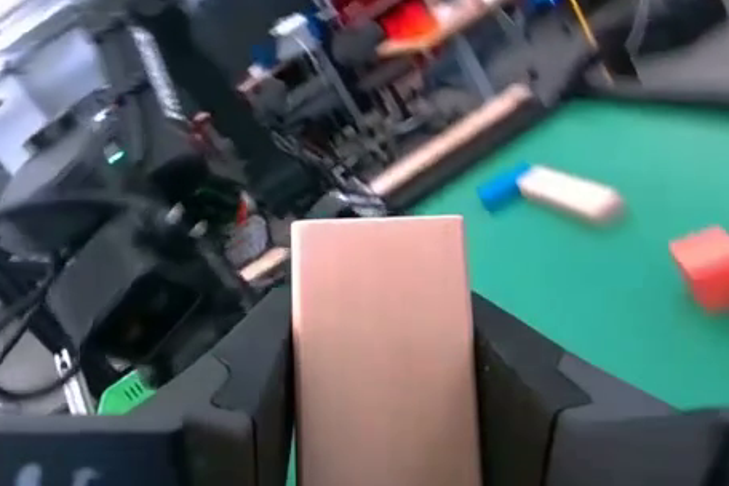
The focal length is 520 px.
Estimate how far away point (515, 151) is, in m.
0.642
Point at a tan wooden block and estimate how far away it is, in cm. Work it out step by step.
Location: (376, 349)
Endpoints: (295, 365), (474, 359)
Apparent size = √((474 − 295)² + (365 − 359)²) = 179 px
Real size ≈ 2.8 cm
Distance from the camera = focal length × real size ÷ apparent size = 520 × 2.8 ÷ 179 = 8.1 cm
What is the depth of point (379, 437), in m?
0.078
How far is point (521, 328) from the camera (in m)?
0.082
